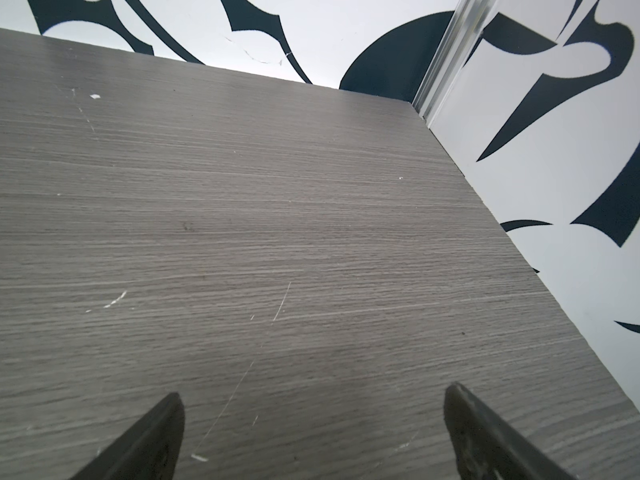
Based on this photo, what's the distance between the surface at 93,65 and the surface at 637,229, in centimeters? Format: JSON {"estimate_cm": 55.0}
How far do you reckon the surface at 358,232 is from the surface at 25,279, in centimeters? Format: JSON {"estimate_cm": 20.7}
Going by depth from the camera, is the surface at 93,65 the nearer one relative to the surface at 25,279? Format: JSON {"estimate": false}
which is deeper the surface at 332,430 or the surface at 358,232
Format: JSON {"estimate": "surface at 358,232"}
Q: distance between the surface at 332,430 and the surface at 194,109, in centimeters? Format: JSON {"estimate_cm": 29.7}
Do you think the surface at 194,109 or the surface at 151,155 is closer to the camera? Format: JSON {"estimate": "surface at 151,155"}
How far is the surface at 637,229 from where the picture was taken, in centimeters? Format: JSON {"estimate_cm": 22.2}
